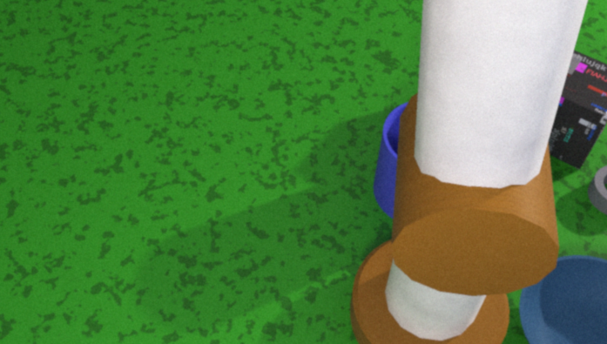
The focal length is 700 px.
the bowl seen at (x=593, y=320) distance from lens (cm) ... 60.0
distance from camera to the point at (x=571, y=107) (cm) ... 65.9
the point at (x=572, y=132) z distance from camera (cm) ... 67.8
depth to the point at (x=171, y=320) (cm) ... 59.3
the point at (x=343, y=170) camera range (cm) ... 69.6
